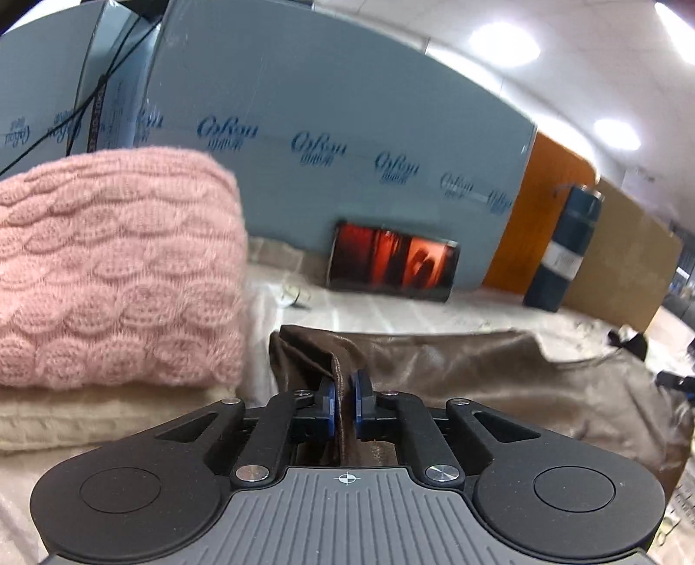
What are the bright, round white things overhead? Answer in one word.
Lights

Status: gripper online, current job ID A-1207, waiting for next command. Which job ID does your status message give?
Job ID A-1207

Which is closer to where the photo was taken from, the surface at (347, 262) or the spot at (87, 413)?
The spot at (87, 413).

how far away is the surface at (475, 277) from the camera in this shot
17.3 inches.

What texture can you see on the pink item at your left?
It has rows of raised, rounded, scallop-like shapes.

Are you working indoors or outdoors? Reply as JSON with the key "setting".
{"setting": "indoors"}

